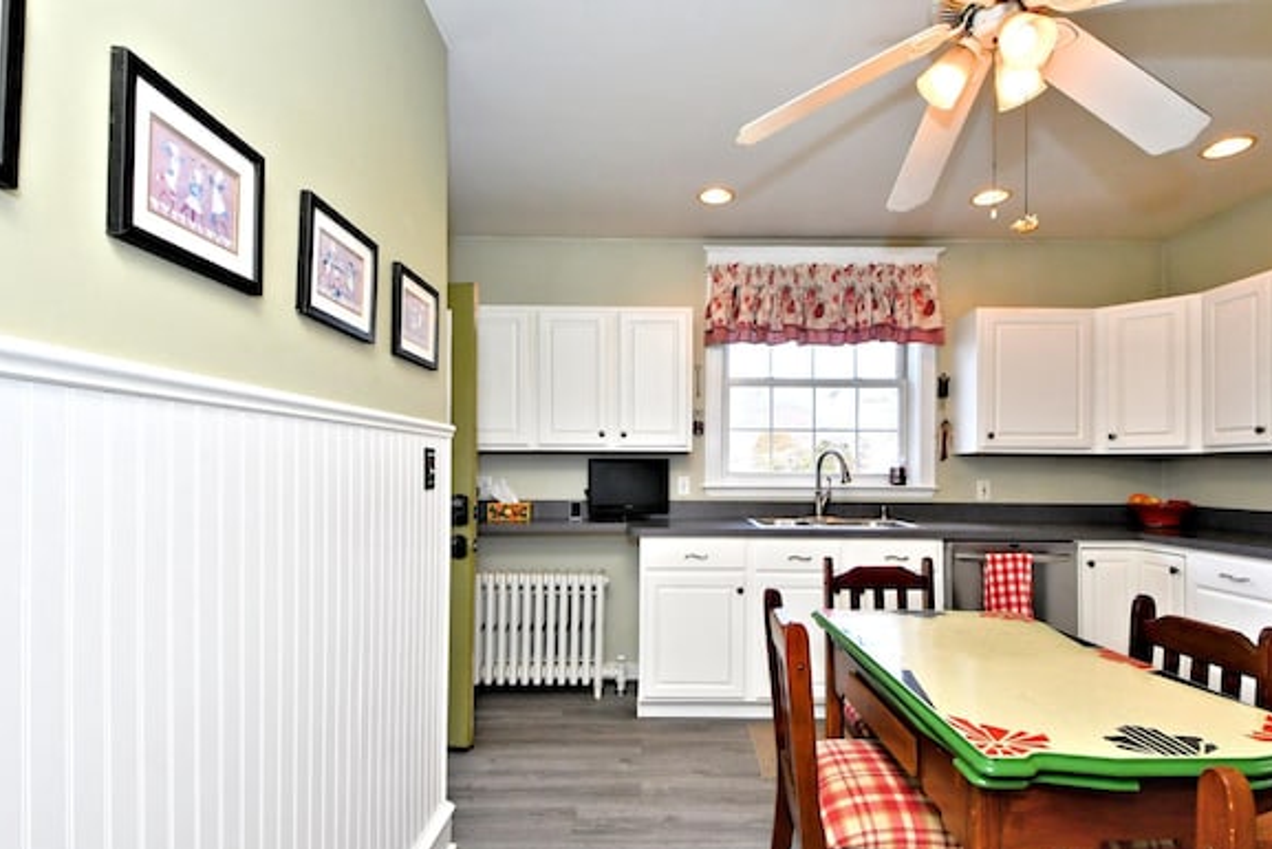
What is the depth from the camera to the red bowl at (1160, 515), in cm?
368.0
